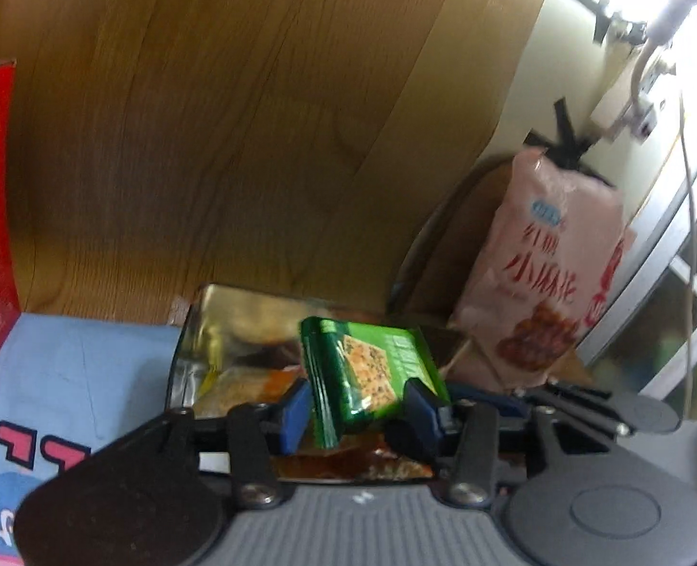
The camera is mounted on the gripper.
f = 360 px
closer to camera: the wooden panel at pixel [258, 142] or the tall pink snack bag at pixel [546, 281]?
a) the tall pink snack bag
b) the wooden panel
b
Tell me how far into the scene the blue cartoon sheet at pixel [67, 367] sits, measured from the camera.
a) 7.4 inches
b) 1.7 inches
c) 3.6 inches
a
The green cracker packet at pixel [369, 372] or point [412, 520]: which one is nearer the camera?
a) point [412, 520]
b) the green cracker packet at pixel [369, 372]
a
Point [81, 469] is how far from the camera?
a) 0.6 inches
b) 1.4 inches
c) 2.1 inches
d) 0.9 inches
c
If I'm looking through this camera, how far away is point [113, 281]?
a) 9.8 inches
b) 5.5 inches
a
Point [309, 12] is how far from the camera?
a) 1.5 inches
b) 6.9 inches
c) 2.4 inches
d) 4.1 inches
b
Is point [364, 24] nearer to the point the photo was taken from than point [382, 189]?
a) Yes
b) No
a
What's the depth to point [260, 21]?
a) 3.8 inches
b) 6.8 inches
b
